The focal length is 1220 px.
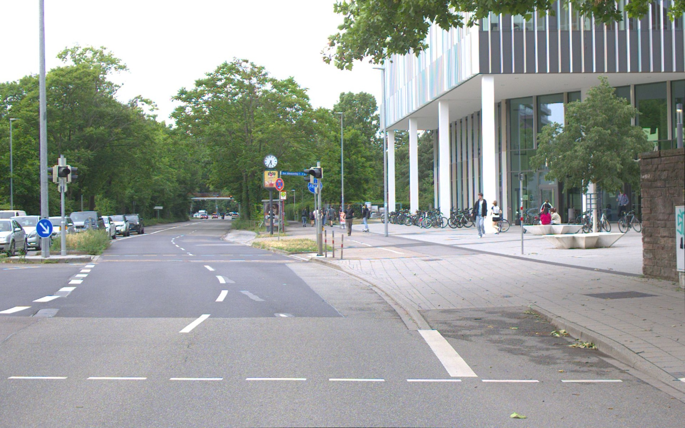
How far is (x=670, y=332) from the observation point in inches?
559

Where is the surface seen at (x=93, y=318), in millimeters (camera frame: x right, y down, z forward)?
(-3497, 1529, 17323)

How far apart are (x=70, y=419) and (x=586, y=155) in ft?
127

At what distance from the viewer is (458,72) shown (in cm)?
7035

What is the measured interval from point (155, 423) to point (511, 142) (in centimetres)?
6983

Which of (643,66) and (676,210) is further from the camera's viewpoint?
(643,66)

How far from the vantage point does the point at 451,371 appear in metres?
11.8

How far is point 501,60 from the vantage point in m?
62.0

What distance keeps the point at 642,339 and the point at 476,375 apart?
9.79 feet

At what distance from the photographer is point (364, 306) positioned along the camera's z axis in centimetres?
1989

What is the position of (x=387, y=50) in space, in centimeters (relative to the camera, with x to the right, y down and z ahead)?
(72, -239, 1850)

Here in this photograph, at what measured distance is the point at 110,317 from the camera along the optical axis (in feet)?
57.2

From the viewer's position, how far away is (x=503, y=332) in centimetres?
1570

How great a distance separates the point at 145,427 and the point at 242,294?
14346mm

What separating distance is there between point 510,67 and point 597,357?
50146mm

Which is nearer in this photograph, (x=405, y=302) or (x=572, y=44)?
(x=405, y=302)

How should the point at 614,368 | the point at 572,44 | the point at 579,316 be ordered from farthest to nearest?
1. the point at 572,44
2. the point at 579,316
3. the point at 614,368

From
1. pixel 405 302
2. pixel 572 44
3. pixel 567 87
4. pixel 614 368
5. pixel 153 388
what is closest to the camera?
pixel 153 388

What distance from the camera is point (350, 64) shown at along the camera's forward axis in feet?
62.3

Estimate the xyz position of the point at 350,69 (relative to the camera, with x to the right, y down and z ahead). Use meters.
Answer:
(0.17, -2.19, 19.13)

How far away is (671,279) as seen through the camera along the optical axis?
2190 centimetres

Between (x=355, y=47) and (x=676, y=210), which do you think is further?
(x=676, y=210)

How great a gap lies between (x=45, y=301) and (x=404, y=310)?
6208mm
